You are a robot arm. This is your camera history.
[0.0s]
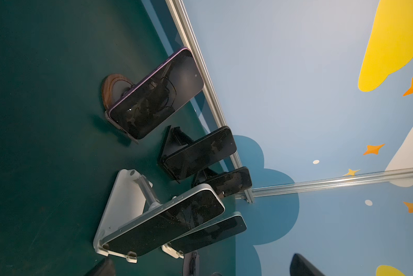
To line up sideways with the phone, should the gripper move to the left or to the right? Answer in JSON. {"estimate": "left"}
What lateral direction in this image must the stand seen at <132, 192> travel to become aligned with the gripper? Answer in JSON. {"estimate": "right"}
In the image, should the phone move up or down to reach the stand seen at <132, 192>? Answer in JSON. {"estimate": "down"}
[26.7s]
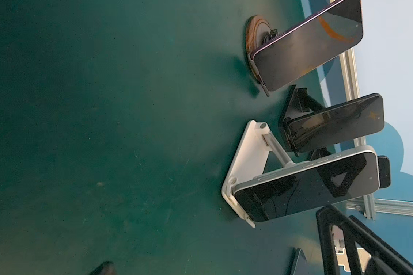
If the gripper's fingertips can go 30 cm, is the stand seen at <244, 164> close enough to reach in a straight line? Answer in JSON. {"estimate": true}
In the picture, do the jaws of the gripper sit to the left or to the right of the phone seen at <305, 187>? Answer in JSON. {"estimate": "left"}
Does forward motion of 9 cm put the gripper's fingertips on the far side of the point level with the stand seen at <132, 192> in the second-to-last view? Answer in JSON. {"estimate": false}
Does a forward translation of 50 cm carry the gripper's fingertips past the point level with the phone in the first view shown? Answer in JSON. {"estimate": true}
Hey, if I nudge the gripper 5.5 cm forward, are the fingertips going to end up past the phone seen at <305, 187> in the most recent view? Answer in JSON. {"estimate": false}
